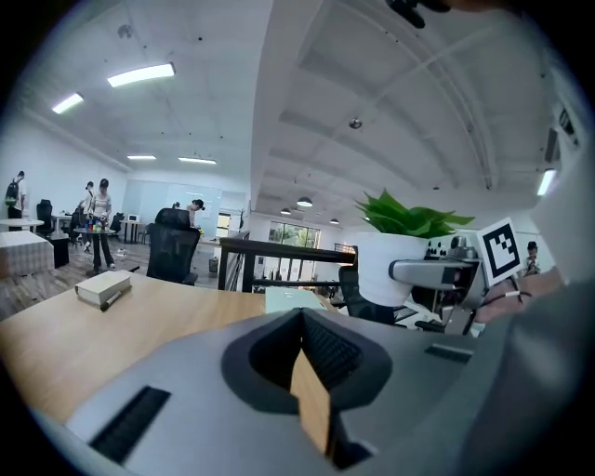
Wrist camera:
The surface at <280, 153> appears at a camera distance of 402.0 cm.
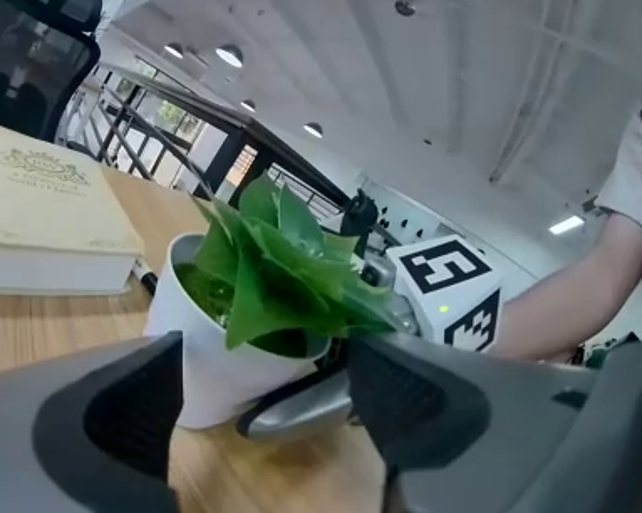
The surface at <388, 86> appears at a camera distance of 441.9 cm.
